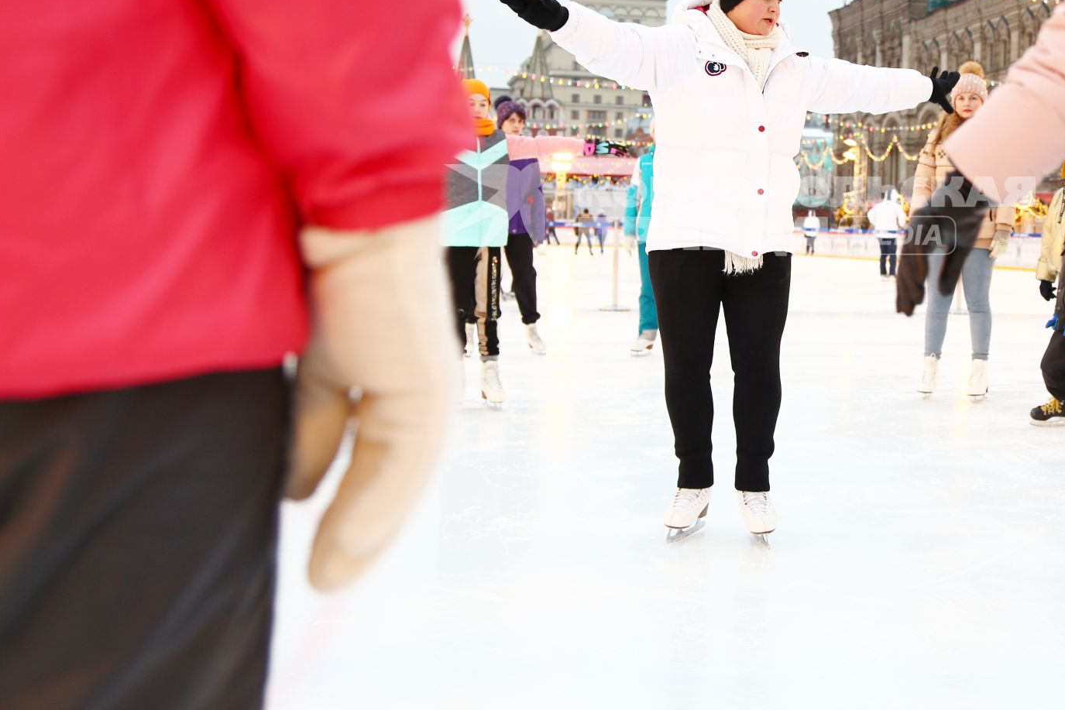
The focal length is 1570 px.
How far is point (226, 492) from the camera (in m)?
2.000
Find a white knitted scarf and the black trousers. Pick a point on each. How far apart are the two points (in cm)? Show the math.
White knitted scarf: pixel (760, 70), depth ≈ 455.3 cm
Black trousers: pixel (747, 357), depth ≈ 453.6 cm
Difference in the image plane ≈ 83.2 cm
Depth difference = 455.3 - 453.6 = 1.7 cm
Total distance = sqrt(difference in the image plane^2 + depth difference^2) = sqrt(83.2^2 + 1.7^2) = 83.2 cm
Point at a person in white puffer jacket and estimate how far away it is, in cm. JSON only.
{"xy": [723, 190], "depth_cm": 443.8}
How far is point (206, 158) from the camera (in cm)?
199.5
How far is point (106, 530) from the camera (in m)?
1.960
